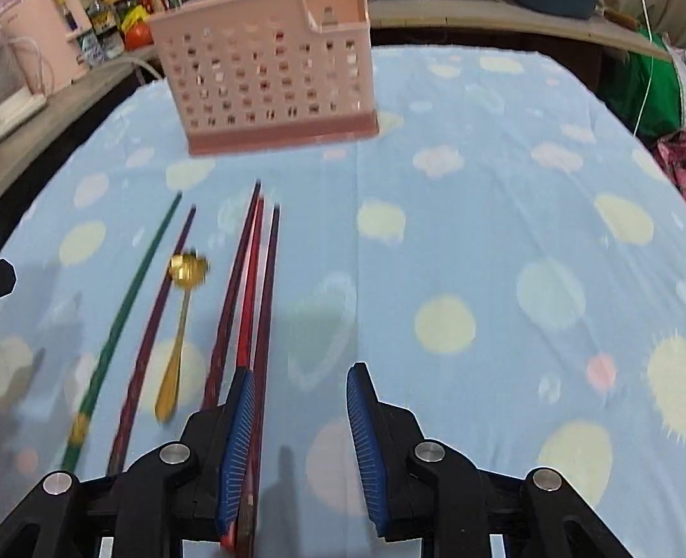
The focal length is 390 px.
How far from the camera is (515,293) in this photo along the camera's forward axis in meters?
0.216

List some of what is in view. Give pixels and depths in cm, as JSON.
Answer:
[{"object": "pink slotted basket", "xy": [272, 76], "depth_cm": 29.5}, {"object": "green chopstick", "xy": [120, 320], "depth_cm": 23.3}, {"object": "dark purple chopstick", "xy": [155, 317], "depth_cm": 23.2}, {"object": "gold spoon", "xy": [183, 299], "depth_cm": 24.0}]

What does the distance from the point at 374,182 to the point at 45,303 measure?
0.920 feet

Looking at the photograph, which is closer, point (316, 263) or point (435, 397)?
point (435, 397)

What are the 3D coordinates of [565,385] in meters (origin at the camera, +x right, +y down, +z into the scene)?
(0.117, 0.054, 0.176)

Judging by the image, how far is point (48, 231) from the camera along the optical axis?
314mm

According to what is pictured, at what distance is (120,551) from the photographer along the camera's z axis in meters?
0.045

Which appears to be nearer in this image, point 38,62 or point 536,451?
point 536,451

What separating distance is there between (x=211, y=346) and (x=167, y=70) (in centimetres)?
24.9

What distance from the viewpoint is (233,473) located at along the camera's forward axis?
79mm

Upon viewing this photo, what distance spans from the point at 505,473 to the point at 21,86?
90.2 centimetres

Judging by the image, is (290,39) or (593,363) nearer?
(593,363)

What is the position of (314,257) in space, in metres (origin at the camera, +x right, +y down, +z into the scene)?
(-0.018, -0.013, 0.249)

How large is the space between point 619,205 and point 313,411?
0.898 ft

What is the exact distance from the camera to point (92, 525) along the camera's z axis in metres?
0.057

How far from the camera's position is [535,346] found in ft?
0.632

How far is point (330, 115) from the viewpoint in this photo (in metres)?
0.328

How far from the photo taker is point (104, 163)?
1.243 feet
